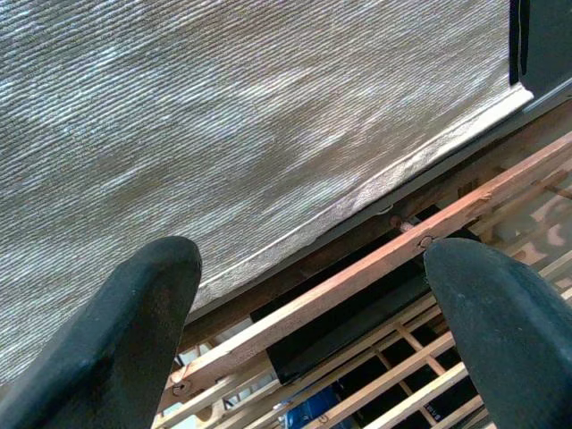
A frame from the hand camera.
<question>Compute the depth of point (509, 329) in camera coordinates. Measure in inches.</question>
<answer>2.6</answer>
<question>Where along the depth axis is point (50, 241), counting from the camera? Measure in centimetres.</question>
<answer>16.0</answer>
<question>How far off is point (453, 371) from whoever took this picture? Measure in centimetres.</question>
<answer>36.5</answer>
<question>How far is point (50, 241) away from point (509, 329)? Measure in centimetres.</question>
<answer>17.3</answer>
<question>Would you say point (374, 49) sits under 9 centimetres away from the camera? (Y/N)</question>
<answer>N.</answer>
